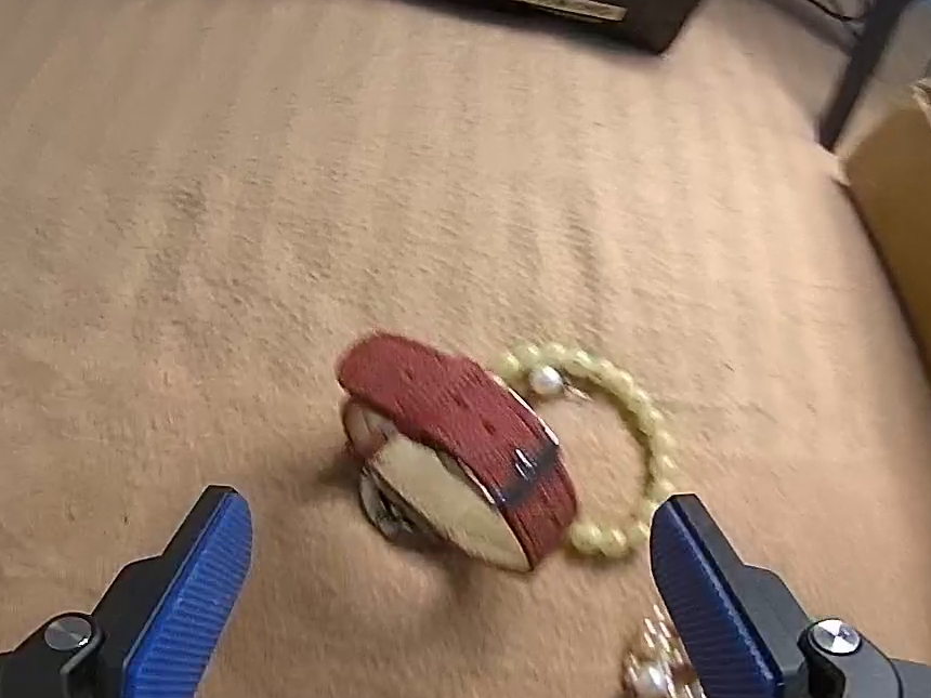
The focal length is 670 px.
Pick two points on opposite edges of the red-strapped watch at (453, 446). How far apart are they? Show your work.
Actual size ≈ 6.1 cm
Edge pixels: (345, 355), (562, 539)
Apparent size = √((562 − 345)² + (539 − 355)²) = 285 px
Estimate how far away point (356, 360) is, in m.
0.144
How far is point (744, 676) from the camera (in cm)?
6.9
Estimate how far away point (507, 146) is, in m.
0.232
